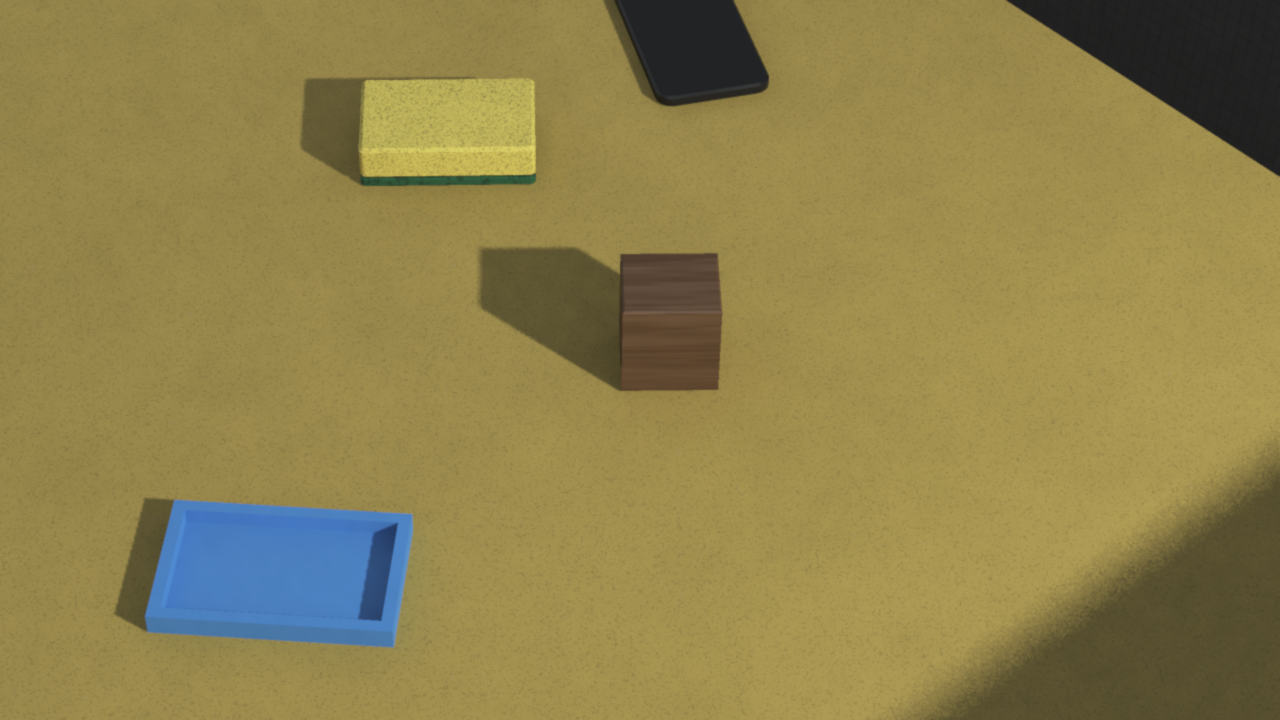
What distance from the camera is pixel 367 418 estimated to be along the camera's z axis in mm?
1394

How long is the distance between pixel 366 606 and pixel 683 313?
221 mm

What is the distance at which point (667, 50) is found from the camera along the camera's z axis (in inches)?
63.06

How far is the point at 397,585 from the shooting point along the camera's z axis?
4.263 ft

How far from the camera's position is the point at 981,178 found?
5.044 feet

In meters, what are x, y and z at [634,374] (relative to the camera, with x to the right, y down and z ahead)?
(-0.003, 0.007, 1.402)

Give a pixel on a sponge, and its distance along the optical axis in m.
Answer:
(447, 132), 1.515 m

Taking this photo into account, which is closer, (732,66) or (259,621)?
(259,621)

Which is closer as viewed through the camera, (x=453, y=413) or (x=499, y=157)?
(x=453, y=413)

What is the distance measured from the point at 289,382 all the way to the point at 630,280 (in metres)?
0.187

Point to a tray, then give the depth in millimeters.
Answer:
(281, 573), 1315 millimeters

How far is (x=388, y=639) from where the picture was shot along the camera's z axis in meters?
1.283

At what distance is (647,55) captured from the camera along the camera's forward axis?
159.8cm

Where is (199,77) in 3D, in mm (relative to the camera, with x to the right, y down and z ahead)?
(-258, -166, 1589)

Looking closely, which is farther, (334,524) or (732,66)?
(732,66)

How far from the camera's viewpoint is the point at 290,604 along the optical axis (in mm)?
1301

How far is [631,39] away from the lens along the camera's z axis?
161.7 cm

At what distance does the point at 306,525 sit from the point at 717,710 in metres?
0.227

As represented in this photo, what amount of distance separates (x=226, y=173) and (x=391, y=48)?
0.144 m
